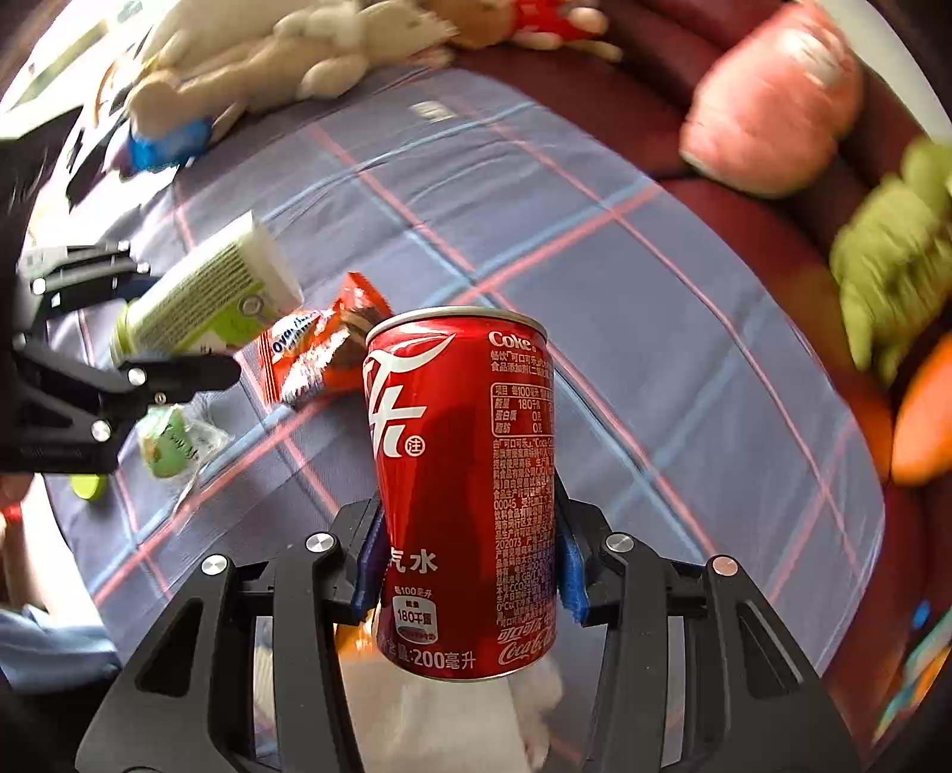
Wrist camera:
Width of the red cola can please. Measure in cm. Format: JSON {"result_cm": 4.0}
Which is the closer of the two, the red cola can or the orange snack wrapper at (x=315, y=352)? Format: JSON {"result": "red cola can"}
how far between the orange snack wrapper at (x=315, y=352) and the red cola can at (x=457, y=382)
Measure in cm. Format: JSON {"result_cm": 12.0}
